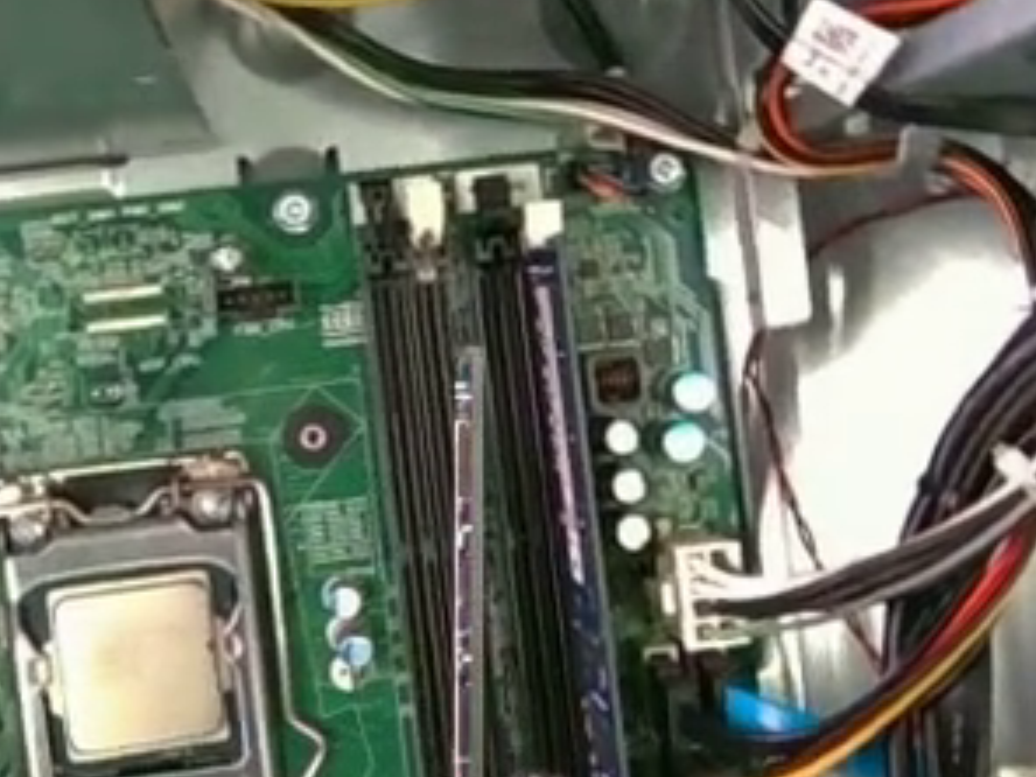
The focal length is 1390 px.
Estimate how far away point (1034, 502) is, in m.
0.217
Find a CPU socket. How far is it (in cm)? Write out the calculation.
Position in the image: (138, 565)
Endpoints: (18, 668), (282, 632)
Size in the image = sqrt((282 - 18)^2 + (668 - 632)^2) = 266 px
Physical size ≈ 4.9 cm
Distance = focal length * physical size / size in the image = 1390 * 4.9 / 266 = 25.6 cm
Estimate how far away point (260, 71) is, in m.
0.277
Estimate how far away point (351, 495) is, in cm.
26.6
